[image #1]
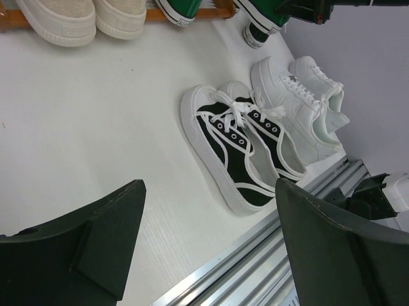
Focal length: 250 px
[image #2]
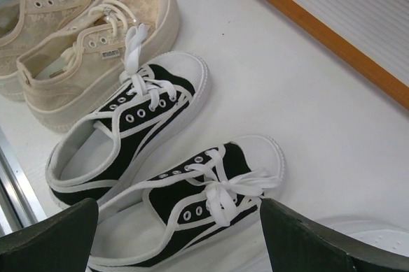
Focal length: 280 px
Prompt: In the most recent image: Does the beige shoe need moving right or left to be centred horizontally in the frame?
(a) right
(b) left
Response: (a) right

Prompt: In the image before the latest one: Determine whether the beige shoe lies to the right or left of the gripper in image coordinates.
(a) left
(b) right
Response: (a) left

